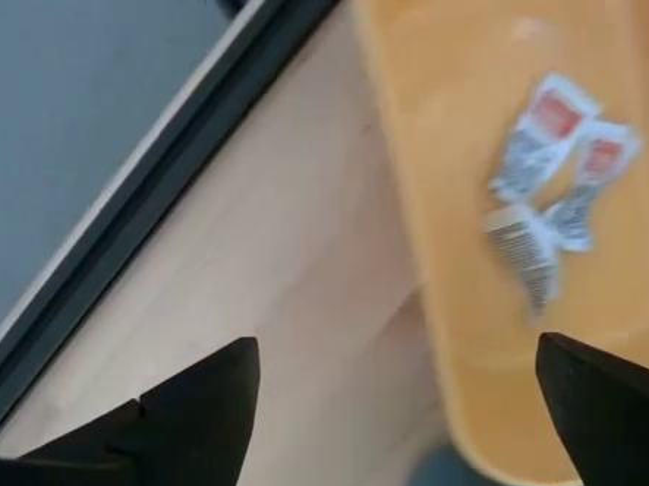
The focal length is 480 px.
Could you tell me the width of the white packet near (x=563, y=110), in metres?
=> Close to 0.027 metres.
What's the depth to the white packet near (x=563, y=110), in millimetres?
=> Somewhere near 217 millimetres.
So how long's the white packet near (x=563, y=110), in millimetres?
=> Somewhere around 62 millimetres.
